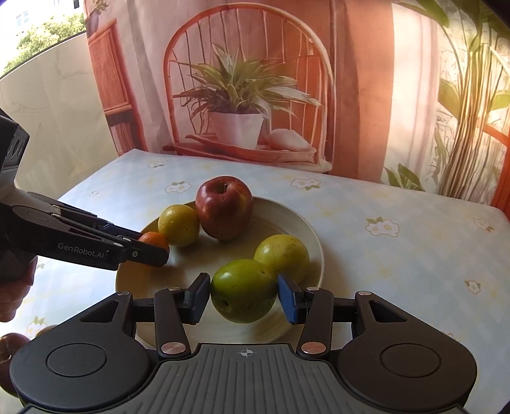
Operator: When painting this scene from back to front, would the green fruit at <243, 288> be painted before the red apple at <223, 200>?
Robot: no
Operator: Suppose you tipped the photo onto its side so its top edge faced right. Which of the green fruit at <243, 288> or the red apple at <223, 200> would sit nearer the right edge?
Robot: the red apple
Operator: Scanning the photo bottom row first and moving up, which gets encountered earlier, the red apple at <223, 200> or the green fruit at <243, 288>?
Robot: the green fruit
